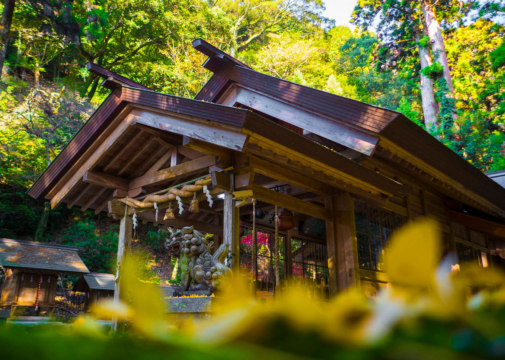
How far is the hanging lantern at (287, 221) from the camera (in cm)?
666.4
